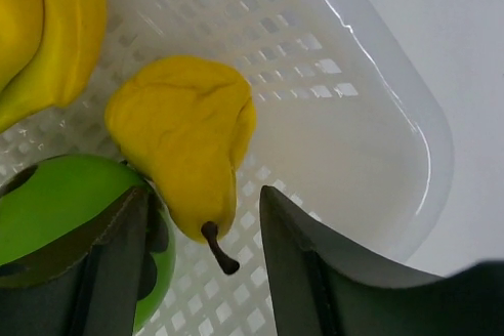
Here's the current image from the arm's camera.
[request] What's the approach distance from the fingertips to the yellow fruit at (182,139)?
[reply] 1.5 centimeters
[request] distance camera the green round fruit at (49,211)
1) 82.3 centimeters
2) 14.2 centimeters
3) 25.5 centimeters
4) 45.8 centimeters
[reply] 2
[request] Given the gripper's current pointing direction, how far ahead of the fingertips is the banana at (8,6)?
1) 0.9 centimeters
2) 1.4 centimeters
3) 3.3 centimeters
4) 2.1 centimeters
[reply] 3
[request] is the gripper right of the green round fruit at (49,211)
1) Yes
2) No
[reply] 1
